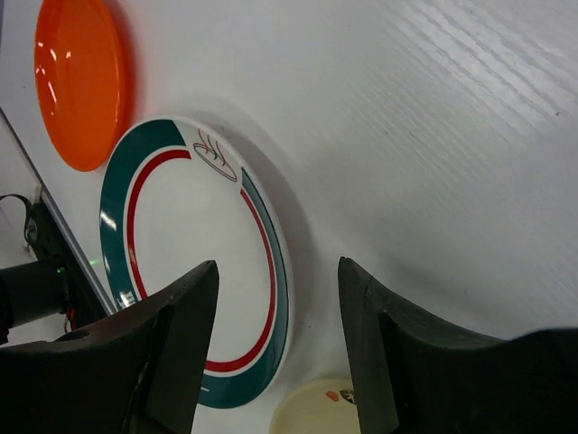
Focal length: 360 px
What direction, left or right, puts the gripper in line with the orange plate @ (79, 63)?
left
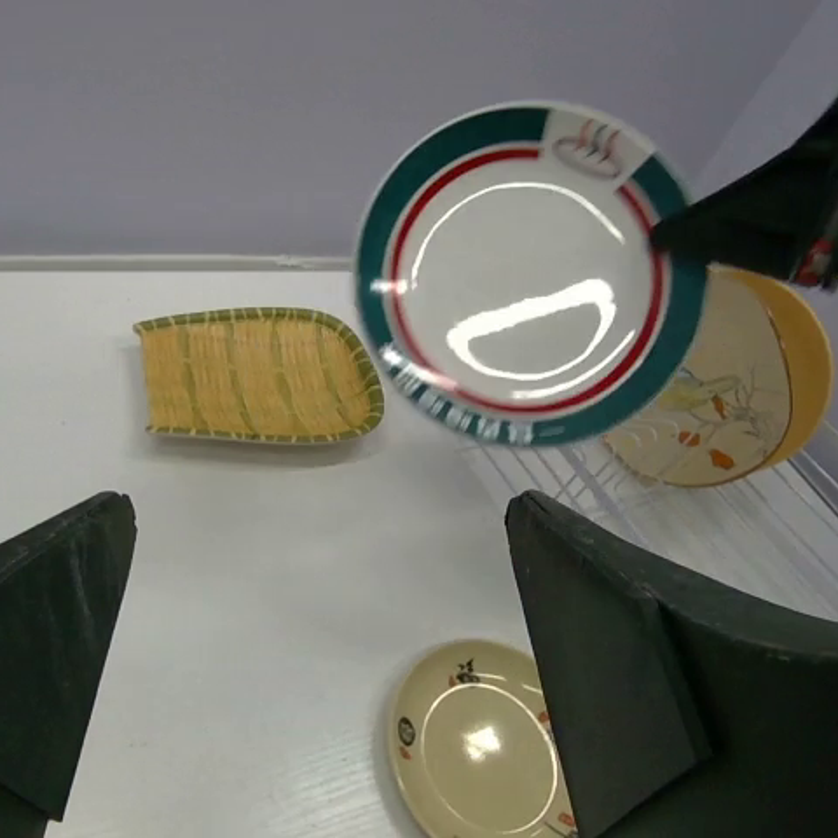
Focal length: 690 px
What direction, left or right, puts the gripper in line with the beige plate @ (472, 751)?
right
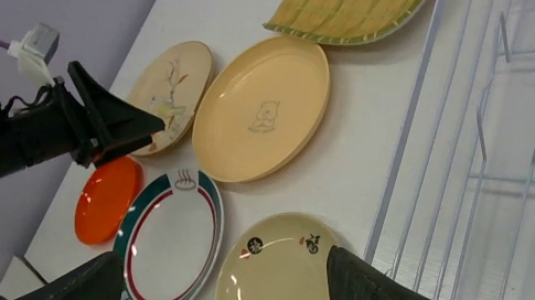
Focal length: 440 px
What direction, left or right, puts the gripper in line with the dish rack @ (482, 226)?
right
